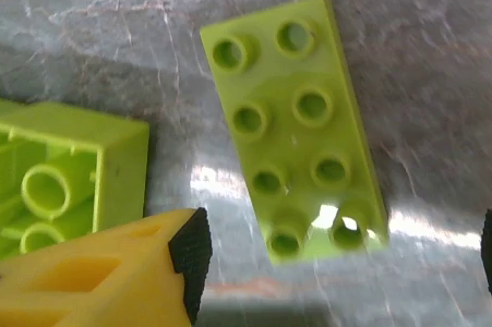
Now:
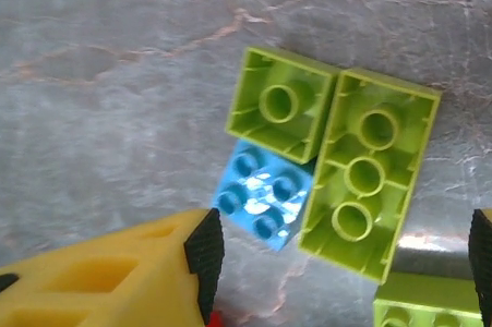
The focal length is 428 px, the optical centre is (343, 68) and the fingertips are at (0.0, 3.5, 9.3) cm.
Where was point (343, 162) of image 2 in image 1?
[20, 229]
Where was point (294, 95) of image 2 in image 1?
out of view
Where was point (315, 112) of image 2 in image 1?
out of view
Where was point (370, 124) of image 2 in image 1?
[38, 185]
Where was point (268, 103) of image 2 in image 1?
out of view
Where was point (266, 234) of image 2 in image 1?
out of view
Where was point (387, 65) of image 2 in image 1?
[89, 94]
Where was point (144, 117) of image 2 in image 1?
out of view
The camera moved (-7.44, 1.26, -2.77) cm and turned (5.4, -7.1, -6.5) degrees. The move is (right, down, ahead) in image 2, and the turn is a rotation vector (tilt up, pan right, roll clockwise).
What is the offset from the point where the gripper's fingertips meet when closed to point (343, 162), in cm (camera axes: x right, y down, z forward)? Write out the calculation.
In image 1: (20, 229)
Lens distortion: small
Without the rotation = (20, 229) rotated by (-5.4, 7.1, 6.5) degrees = (70, 227)
Disparity in x = 70 − 343 = -273 px
Pixels from centre = 70 − 343 = -273 px
Depth = (focal length × move right − pixels from centre × move ahead) / disparity = (428 × (-7.44) − (-273) × (-2.77)) / (-273) = (-3184.32 − 756.21) / (-273) = -3940.53 / (-273) = 14.4 cm
Right of the camera = (x − centre x) × depth / focal length = (343 − 343) × 14.4 / 428 = 0.0 cm
Down from the camera = (y − centre y) × depth / focal length = (162 − 68) × 14.4 / 428 = 3.2 cm
Offset = (right, down, depth) − fingertips = (0.0, 3.2, 14.4) − (0.0, 3.5, 9.3) = (0.0, -0.3, 5.1) cm
Would closing now pinch that exact spot? no
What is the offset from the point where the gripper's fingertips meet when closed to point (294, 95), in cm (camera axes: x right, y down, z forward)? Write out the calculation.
In image 1: out of view, so can't triangulate
Depth ≈ 14.2 cm
Right of the camera = (x − centre x) × depth / focal length = (294 − 343) × 14.2 / 428 = -1.6 cm
Down from the camera = (y − centre y) × depth / focal length = (95 − 68) × 14.2 / 428 = 0.9 cm
Offset = (right, down, depth) − fingertips = (-1.6, 0.9, 14.2) − (0.0, 3.5, 9.3) = (-1.6, -2.6, 4.9) cm
Would closing now pinch that exact spot? no
